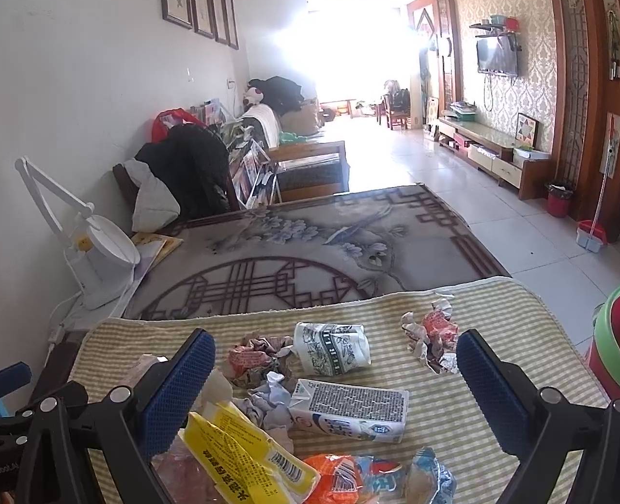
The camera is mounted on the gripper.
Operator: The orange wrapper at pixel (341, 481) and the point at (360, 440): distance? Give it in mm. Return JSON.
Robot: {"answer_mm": 91}
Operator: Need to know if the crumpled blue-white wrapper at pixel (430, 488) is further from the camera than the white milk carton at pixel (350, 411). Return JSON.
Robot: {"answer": false}
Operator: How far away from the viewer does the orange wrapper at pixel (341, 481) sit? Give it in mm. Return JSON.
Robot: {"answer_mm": 175}
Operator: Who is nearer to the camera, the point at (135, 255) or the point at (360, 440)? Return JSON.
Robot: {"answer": "point at (360, 440)"}
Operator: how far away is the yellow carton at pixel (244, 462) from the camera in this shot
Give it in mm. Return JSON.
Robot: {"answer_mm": 178}
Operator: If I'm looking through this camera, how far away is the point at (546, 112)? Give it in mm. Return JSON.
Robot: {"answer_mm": 1829}
